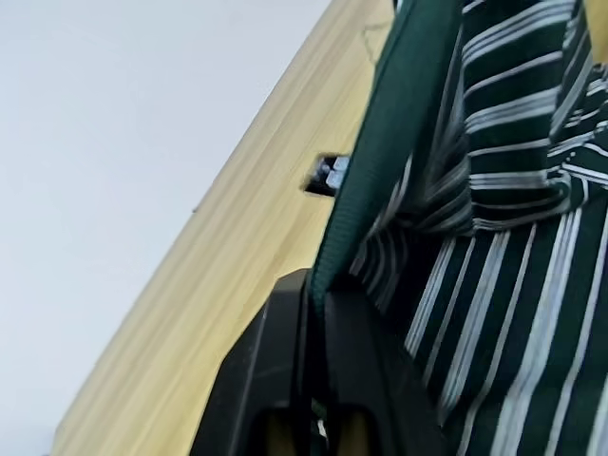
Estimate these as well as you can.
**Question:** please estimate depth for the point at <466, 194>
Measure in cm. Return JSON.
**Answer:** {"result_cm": 17.3}

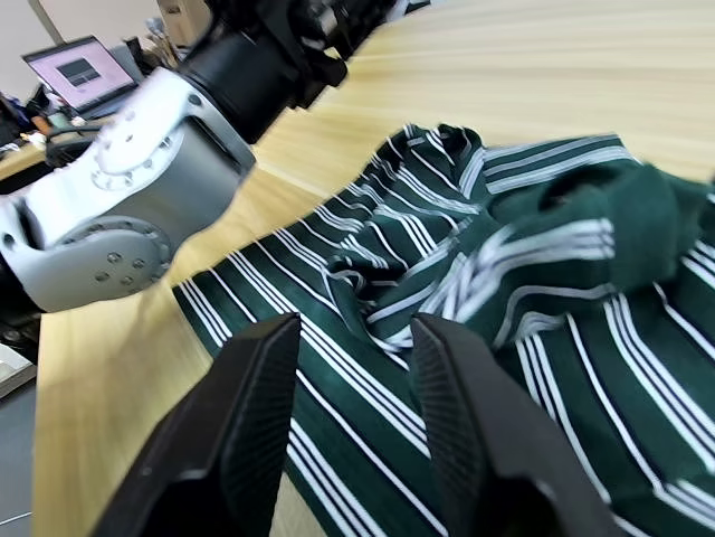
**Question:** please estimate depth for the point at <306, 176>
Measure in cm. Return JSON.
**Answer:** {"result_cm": 33.0}

